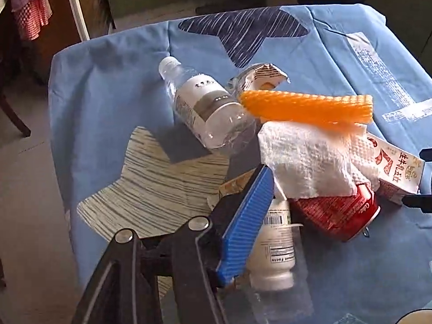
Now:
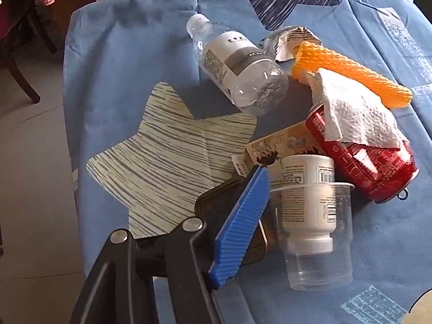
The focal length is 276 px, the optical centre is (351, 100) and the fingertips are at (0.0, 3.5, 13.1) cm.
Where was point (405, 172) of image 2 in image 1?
[364, 214]
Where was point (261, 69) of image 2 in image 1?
[227, 113]
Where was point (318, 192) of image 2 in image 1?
[279, 233]
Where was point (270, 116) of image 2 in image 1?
[241, 157]
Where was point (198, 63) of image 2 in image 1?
[172, 107]
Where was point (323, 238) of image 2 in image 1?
[289, 275]
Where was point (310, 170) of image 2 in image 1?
[271, 213]
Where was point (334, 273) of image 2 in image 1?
[295, 308]
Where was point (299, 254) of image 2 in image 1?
[266, 290]
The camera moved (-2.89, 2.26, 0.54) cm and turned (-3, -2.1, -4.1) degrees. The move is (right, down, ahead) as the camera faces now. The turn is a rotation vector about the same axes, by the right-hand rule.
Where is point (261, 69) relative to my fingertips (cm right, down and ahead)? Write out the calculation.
In image 1: (227, 113)
Lens distortion: too large to triangulate
Depth ≈ 26.9 cm
Right of the camera ≈ -9.2 cm
Down from the camera ≈ -3.2 cm
Offset = (right, down, depth) - fingertips = (-9.2, -3.2, 26.9) - (0.0, 3.5, 13.1) = (-9.2, -6.7, 13.8) cm
Would closing now pinch that exact spot? no
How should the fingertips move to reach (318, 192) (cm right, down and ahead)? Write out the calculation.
In image 1: (279, 233)
Lens distortion: too large to triangulate
Depth ≈ 21.1 cm
Right of the camera ≈ -2.6 cm
Down from the camera ≈ 7.4 cm
Offset = (right, down, depth) - fingertips = (-2.6, 7.4, 21.1) - (0.0, 3.5, 13.1) = (-2.6, 3.9, 8.0) cm
Would closing now pinch that exact spot? no
